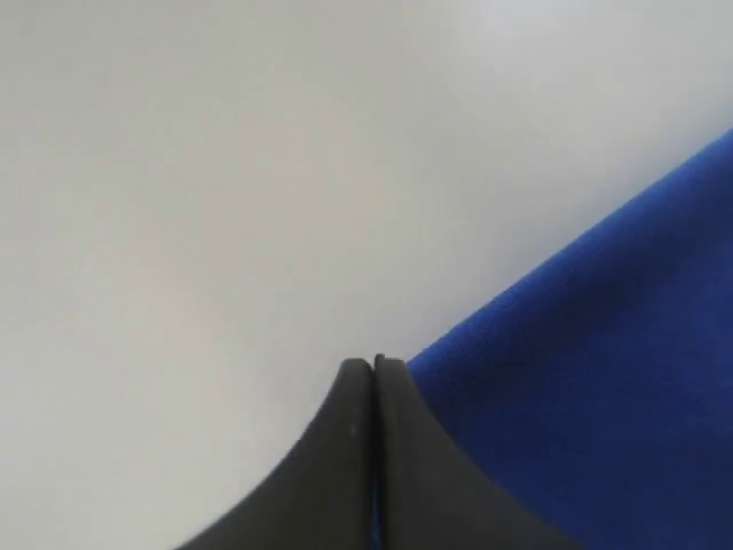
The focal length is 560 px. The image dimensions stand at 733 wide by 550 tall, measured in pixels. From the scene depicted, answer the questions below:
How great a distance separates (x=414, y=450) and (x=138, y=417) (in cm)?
14.8

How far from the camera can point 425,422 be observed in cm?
8.9

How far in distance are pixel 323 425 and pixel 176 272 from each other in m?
0.137

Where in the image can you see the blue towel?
(608,344)

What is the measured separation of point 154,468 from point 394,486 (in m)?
0.149

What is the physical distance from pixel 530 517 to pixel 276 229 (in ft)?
0.523

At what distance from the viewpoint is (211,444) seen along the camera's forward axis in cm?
19.5

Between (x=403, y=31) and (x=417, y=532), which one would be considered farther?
(x=403, y=31)

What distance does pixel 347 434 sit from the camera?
0.085 meters

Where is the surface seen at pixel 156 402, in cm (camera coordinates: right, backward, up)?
(-7.3, -19.8, -5.4)

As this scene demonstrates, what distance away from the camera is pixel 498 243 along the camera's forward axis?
0.204 meters

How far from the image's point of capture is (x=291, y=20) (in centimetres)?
23.1

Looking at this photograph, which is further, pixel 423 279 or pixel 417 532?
pixel 423 279

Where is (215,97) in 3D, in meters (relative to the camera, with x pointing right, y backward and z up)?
(-0.059, -0.224, 0.060)

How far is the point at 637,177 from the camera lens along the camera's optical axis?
20.8 centimetres

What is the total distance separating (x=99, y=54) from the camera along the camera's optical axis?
231 millimetres

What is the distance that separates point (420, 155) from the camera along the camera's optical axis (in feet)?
0.705
